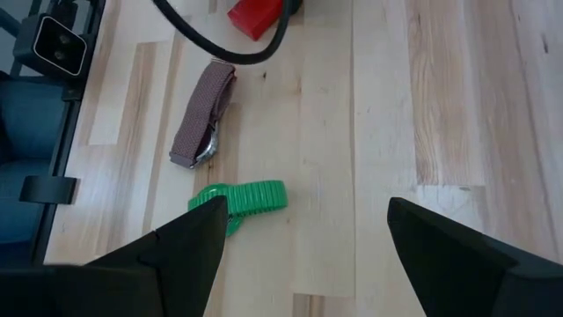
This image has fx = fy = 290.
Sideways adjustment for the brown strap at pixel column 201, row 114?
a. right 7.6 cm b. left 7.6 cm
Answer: b
